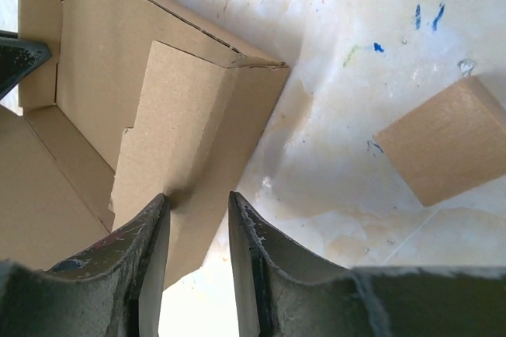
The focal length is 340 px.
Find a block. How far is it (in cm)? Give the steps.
Position in the image: (453, 140)
Endpoints: (427, 100), (481, 184)
Size in pixels = √((481 − 427)² + (184 − 100)²) = 100 px
True size ≈ 2.4 cm
Depth = focal length × true size ÷ size in pixels = 340 × 2.4 ÷ 100 = 8.2 cm
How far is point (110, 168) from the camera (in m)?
0.24
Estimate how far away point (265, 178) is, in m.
0.15
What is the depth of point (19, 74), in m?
0.25
